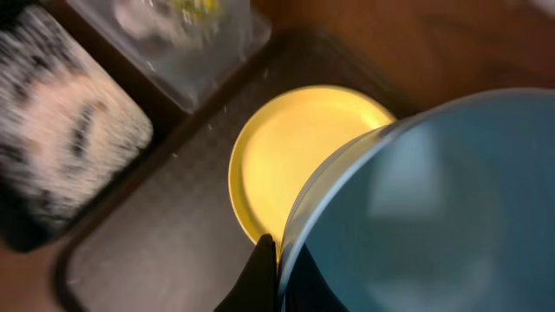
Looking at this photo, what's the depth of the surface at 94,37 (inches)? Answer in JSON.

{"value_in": 13.4}

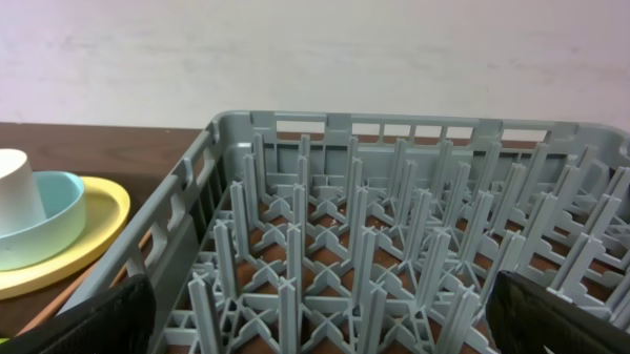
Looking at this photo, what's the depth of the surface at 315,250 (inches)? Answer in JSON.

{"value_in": 13.7}

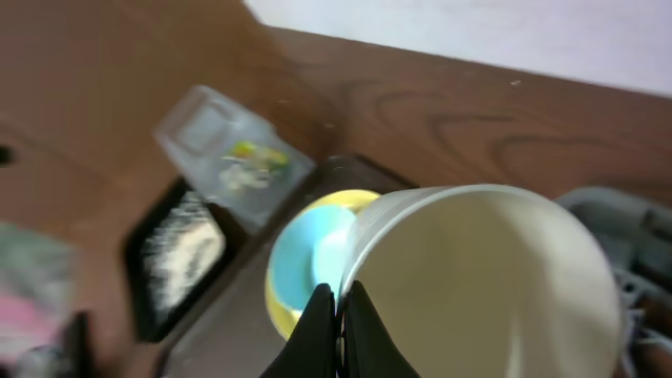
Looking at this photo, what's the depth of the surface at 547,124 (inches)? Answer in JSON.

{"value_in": 13.8}

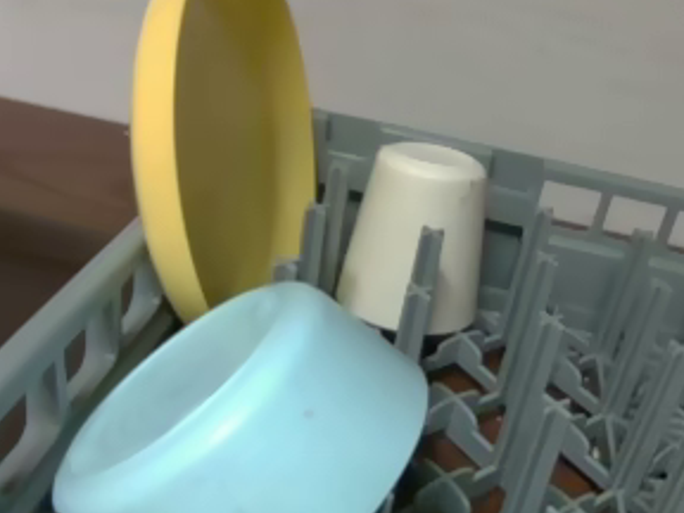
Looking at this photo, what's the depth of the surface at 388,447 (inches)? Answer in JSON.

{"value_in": 8.2}

